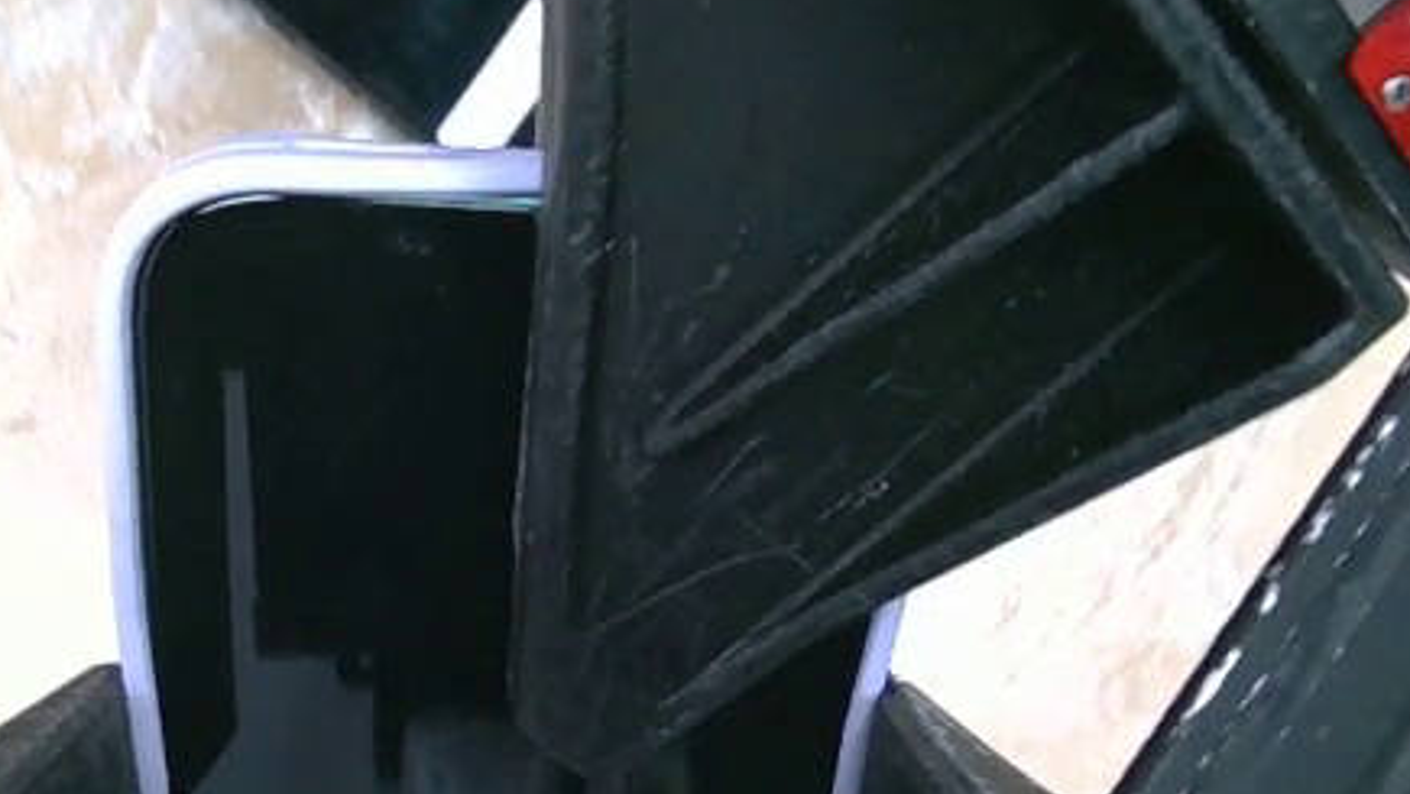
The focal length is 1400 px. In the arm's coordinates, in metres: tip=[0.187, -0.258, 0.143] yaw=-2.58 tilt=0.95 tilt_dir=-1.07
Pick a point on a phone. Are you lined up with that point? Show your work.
Phone: pixel (303, 533)
Going straight down, the gripper lands at: (500, 707)
Gap right in the picture ≈ -0.020 m
Gap up in the picture ≈ 0.017 m
Picture right, in the arm's axes = (cos(yaw), sin(yaw)) = (cos(-2.58), sin(-2.58)) = (-0.846, -0.533)
Picture up, in the arm's axes = (-sin(yaw), cos(yaw)) = (0.533, -0.846)
Move = gap right * picture right + gap up * picture up = -0.020 * (-0.846, -0.533) + 0.017 * (0.533, -0.846) = (0.026, -0.004) m
Target = tip + move = (0.187, -0.258) + (0.026, -0.004) = (0.213, -0.262) m
Length of the move = sqrt(0.026^2 + (-0.004)^2) = 0.026 m
Lined up (within 0.02 m)? 0.026 >= 0.02, so no
